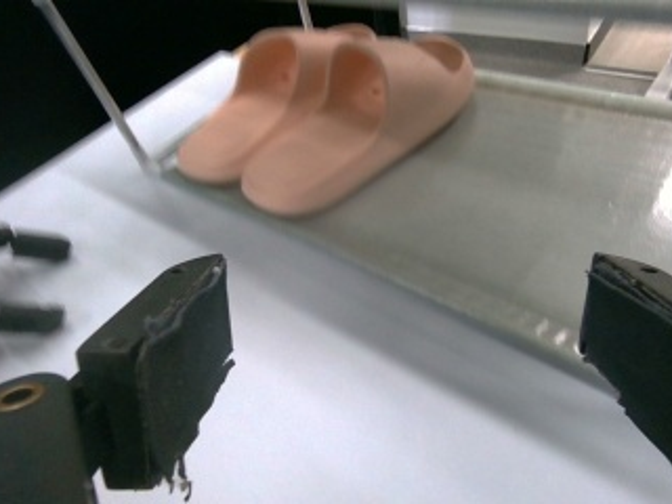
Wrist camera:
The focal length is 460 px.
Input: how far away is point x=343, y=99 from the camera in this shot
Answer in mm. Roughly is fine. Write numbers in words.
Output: four hundred seventeen millimetres
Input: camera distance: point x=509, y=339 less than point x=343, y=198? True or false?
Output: true
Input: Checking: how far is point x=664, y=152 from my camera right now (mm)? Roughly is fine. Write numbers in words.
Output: three hundred twenty-four millimetres
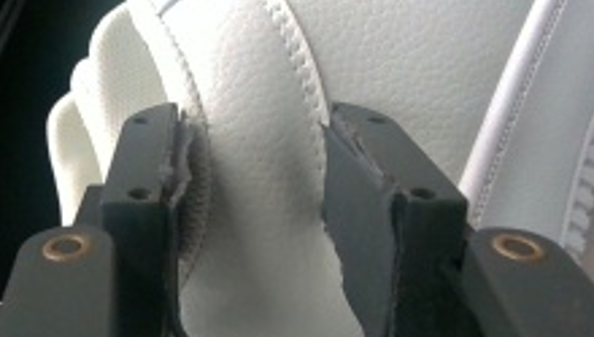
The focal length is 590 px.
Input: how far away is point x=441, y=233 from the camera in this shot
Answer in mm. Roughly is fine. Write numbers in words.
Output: eighty millimetres
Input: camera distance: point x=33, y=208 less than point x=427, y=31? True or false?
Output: false
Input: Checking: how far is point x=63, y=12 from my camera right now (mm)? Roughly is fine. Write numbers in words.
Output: one thousand two hundred sixty-one millimetres
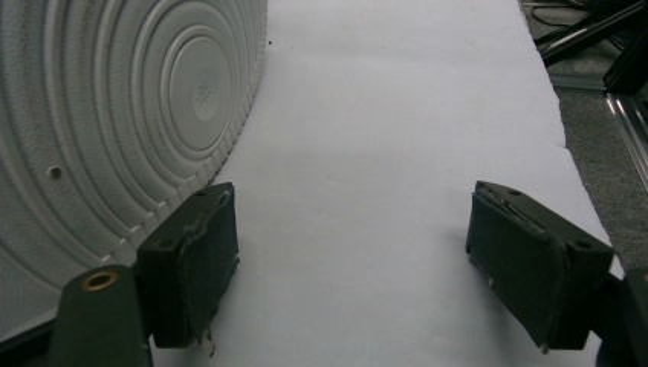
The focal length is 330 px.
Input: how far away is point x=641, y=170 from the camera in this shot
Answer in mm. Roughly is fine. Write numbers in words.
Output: eight hundred ninety-seven millimetres
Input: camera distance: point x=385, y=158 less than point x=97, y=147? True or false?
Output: false
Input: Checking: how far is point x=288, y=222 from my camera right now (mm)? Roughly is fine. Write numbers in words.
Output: one hundred sixteen millimetres
